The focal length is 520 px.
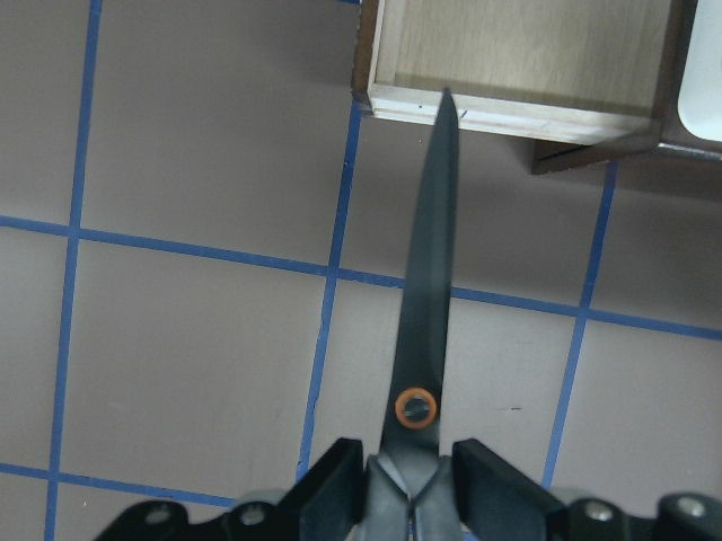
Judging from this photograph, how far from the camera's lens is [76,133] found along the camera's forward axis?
468mm

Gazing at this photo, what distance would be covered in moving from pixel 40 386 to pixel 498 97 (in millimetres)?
484

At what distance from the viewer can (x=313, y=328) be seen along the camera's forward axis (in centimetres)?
49.2

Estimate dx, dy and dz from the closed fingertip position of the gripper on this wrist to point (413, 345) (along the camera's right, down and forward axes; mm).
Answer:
(1, -38, -21)

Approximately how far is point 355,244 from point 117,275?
0.732 feet

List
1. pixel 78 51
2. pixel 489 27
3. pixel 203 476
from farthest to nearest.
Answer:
pixel 203 476 → pixel 78 51 → pixel 489 27

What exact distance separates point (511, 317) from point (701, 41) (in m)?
0.288

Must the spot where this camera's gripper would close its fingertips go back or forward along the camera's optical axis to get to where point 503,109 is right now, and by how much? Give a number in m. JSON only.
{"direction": "forward", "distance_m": 0.140}

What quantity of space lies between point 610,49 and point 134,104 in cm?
38.7

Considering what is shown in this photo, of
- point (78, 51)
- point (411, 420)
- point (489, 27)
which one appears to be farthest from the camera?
point (78, 51)

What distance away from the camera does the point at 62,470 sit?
50.9cm

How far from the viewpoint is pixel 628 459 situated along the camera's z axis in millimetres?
511

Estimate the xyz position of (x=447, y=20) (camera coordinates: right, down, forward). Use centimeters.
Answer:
(5.4, -16.5, 34.6)

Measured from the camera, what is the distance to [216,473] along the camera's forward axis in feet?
1.673

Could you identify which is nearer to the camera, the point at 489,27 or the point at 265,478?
the point at 489,27

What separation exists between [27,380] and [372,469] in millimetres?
485

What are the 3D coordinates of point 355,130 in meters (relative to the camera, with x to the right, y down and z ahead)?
(-0.009, -0.126, 0.470)

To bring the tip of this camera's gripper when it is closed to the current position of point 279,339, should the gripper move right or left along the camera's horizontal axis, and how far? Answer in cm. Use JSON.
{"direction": "left", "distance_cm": 9.4}

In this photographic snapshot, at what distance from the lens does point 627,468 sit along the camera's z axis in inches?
20.17

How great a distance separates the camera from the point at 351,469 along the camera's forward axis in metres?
0.137

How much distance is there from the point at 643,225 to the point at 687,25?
10.24 inches

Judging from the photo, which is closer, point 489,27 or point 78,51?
point 489,27

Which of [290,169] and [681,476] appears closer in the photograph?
[290,169]

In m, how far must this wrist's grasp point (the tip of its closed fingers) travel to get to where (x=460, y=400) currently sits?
0.358

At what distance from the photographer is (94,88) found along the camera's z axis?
1.521 ft

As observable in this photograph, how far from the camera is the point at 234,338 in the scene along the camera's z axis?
0.493 metres

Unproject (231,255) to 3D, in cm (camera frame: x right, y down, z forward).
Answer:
(-12.4, -1.3, 48.2)
